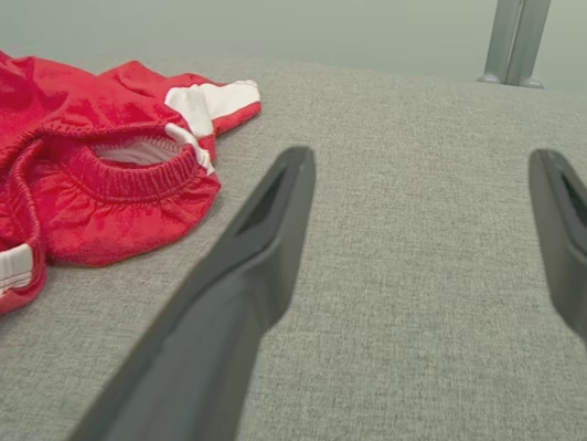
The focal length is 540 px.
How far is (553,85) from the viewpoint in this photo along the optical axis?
735 mm

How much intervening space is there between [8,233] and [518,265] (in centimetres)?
23.9

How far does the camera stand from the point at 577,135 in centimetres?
35.3

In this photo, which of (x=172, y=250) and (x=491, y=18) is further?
(x=491, y=18)

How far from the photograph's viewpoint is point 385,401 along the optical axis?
0.699 feet

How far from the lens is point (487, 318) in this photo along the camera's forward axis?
236 mm

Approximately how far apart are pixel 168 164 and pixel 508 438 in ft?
0.612

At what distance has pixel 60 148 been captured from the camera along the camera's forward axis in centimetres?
29.3

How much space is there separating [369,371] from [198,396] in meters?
0.163

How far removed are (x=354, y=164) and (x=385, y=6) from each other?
47.3cm

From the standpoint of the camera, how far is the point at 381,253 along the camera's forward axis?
0.268 meters

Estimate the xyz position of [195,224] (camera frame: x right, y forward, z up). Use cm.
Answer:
(-4.7, 28.7, -0.1)

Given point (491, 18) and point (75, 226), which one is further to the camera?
point (491, 18)

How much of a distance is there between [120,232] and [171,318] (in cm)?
20.3

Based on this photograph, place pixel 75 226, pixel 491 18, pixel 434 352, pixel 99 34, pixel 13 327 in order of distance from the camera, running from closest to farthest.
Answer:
pixel 434 352, pixel 13 327, pixel 75 226, pixel 491 18, pixel 99 34

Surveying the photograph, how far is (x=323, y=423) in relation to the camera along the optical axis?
210 mm

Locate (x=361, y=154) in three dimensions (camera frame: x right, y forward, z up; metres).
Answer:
(0.042, 0.334, 0.041)

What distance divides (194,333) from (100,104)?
0.904 feet

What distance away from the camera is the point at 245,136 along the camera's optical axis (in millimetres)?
355

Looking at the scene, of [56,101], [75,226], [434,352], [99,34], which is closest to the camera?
[434,352]

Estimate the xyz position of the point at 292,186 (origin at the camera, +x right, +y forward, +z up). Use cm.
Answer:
(0.0, 9.3, 0.6)

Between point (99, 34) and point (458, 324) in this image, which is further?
point (99, 34)

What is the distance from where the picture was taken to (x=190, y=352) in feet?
0.236
